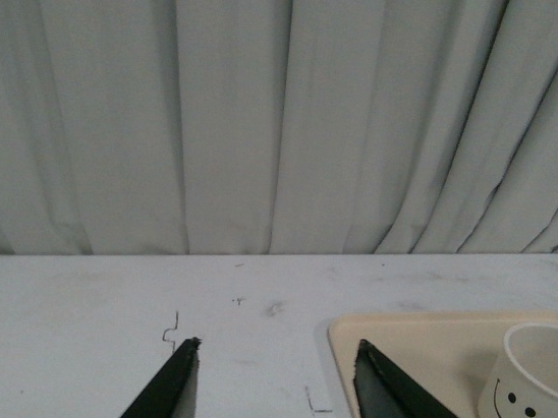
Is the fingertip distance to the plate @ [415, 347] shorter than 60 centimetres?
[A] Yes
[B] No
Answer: A
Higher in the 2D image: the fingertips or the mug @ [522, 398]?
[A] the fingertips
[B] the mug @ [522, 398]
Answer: A
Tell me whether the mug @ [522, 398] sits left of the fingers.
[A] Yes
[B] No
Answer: B
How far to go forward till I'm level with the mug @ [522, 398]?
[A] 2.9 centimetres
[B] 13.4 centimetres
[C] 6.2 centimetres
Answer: B
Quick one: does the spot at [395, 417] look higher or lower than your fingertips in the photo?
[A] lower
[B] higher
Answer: A
